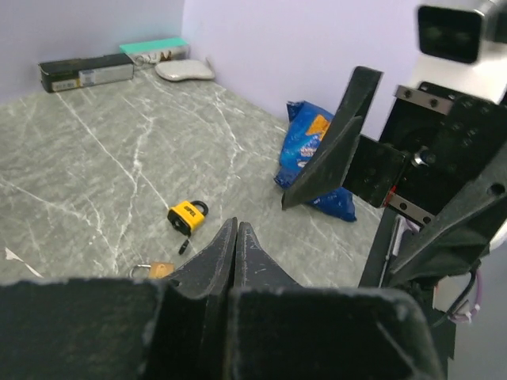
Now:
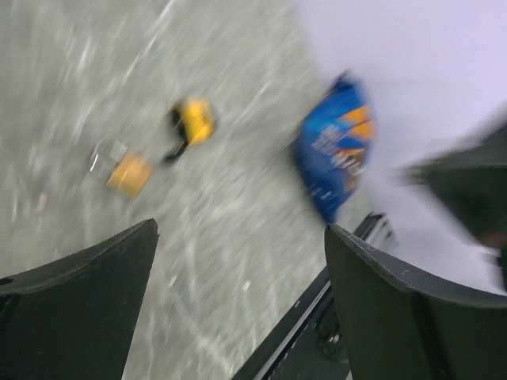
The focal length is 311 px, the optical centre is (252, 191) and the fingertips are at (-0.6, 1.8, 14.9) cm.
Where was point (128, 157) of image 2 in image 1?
[153, 267]
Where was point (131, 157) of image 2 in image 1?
[155, 266]
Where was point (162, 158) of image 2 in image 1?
[178, 254]
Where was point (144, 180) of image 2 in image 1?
[171, 270]
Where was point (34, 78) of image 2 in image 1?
[78, 257]
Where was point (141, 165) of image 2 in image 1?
[164, 266]
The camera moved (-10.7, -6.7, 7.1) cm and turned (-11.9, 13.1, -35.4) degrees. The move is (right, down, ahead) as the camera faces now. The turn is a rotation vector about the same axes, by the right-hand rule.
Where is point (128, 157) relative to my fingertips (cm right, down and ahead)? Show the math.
Match in image 1: (153, 267)
Lens distortion: small
With the camera's turn undone = (153, 267) rotated by (11.9, -13.1, 35.4) degrees = (63, 108)
Disparity in x = 63 - 128 = -65 px
Pixels from centre = 63 - 252 = -189 px
Depth = (focal length * move right - pixels from centre * move ahead) / disparity = (311 * (-10.7) - (-189) * 7.1) / (-65) = (-3327.7 - (-1341.9)) / (-65) = -1985.8 / (-65) = 30.6 cm
Right of the camera = (x - centre x) * depth / focal length = (128 - 252) * 30.6 / 311 = -12.2 cm
Down from the camera = (y - centre y) * depth / focal length = (157 - 191) * 30.6 / 311 = -3.3 cm
Offset = (right, down, depth) - fingertips = (-12.2, -3.3, 30.6) - (-0.6, 1.8, 14.9) = (-11.6, -5.1, 15.7) cm
Would closing now pinch that exact spot? no
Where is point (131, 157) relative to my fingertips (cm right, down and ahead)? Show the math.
Match in image 1: (155, 266)
Lens distortion: small
With the camera's turn undone = (155, 266) rotated by (11.9, -13.1, 35.4) degrees = (66, 109)
Disparity in x = 66 - 131 = -65 px
Pixels from centre = 66 - 252 = -186 px
Depth = (focal length * move right - pixels from centre * move ahead) / disparity = (311 * (-10.7) - (-186) * 7.1) / (-65) = (-3327.7 - (-1320.6)) / (-65) = -2007.1 / (-65) = 30.9 cm
Right of the camera = (x - centre x) * depth / focal length = (131 - 252) * 30.9 / 311 = -12.0 cm
Down from the camera = (y - centre y) * depth / focal length = (157 - 191) * 30.9 / 311 = -3.4 cm
Offset = (right, down, depth) - fingertips = (-12.0, -3.4, 30.9) - (-0.6, 1.8, 14.9) = (-11.4, -5.2, 16.0) cm
Would closing now pinch that exact spot? no
